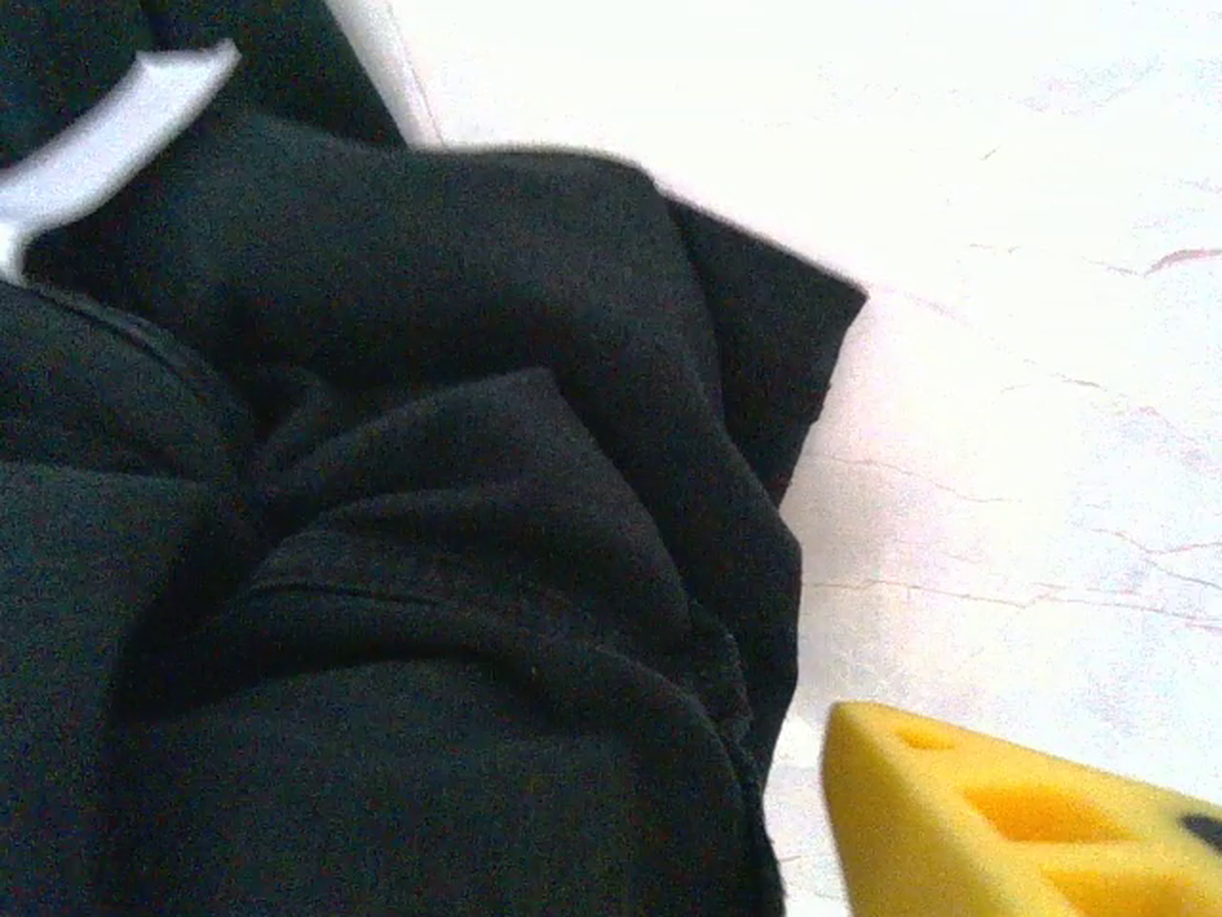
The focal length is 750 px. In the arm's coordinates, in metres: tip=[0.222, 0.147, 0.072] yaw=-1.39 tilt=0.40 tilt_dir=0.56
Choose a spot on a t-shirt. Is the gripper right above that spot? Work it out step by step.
T-shirt: pixel (421, 574)
Spot straight below the gripper: (659, 606)
Gap right in the image ≈ -0.017 m
Gap up in the image ≈ 0.025 m
Image right, in the arm's axes = (cos(yaw), sin(yaw)) = (cos(-1.39), sin(-1.39)) = (0.180, -0.984)
Image up, in the arm's axes = (-sin(yaw), cos(yaw)) = (0.984, 0.180)
Move = gap right × image right + gap up × image up = -0.017 × (0.180, -0.984) + 0.025 × (0.984, 0.180) = (0.022, 0.021) m
New position = tip + move = (0.222, 0.147) + (0.022, 0.021) = (0.244, 0.168) m
Distance to move = √(0.022² + 0.021²) = 0.030 m
Lined up (within 0.02 m)? 0.030 ≥ 0.02, so no
